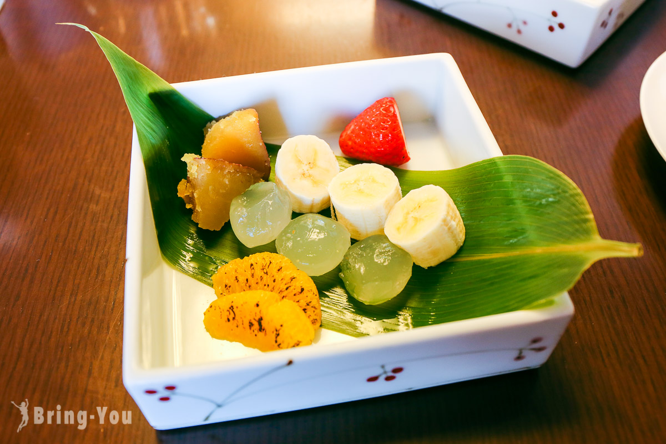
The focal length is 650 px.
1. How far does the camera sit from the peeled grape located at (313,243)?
25.5 cm
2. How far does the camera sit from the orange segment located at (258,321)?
22.9 cm
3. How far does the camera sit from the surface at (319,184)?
28.2 cm
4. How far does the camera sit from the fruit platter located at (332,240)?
25.7 cm
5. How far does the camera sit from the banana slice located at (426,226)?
24.8 cm
